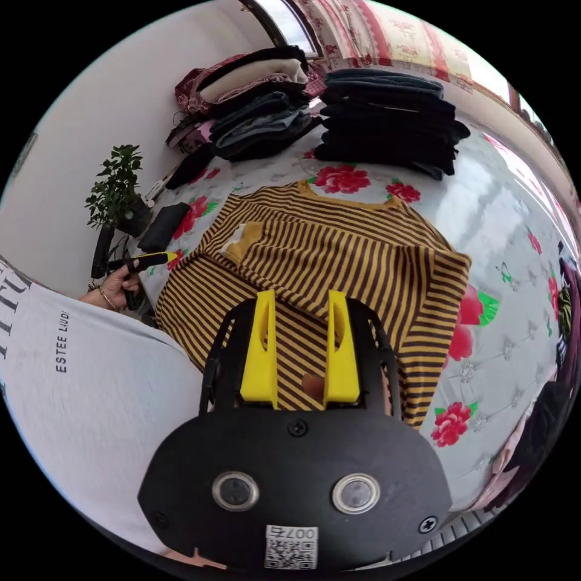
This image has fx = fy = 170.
Q1. What is the distance between the camera and point (393,212)?
A1. about 28.6 cm

Q2. How far into the scene is point (209,175), counting from the camera?
A2. about 63.2 cm

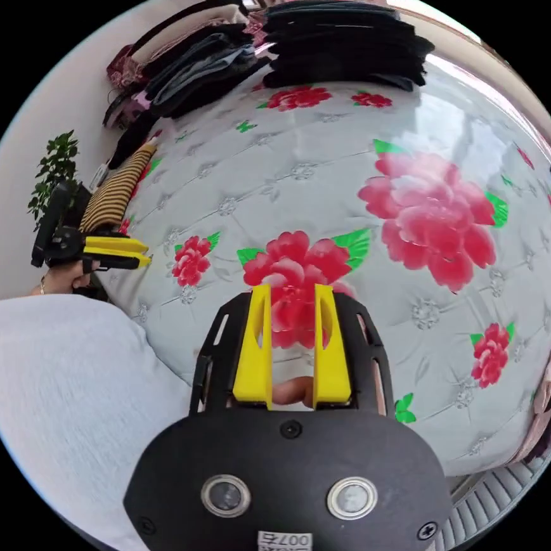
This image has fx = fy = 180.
Q3. What is the distance between the camera and point (386,267)?
A3. about 16.2 cm

Q4. How far into the scene is point (160,330), counting from the camera?
A4. about 25.2 cm

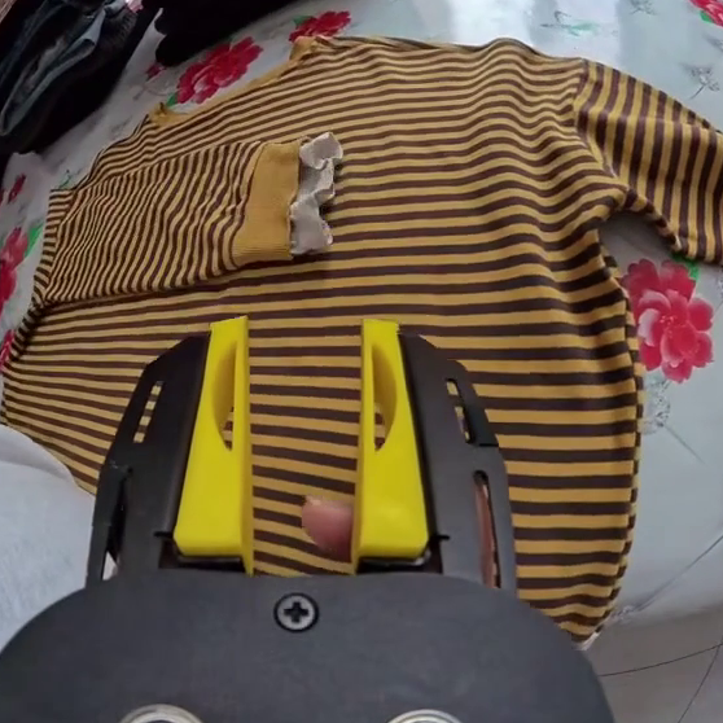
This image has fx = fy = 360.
Q5. What is the distance between the camera and point (276,183)?
A5. about 27.5 cm

Q6. How far into the scene is point (240,213), counting from the camera?
A6. about 28.0 cm

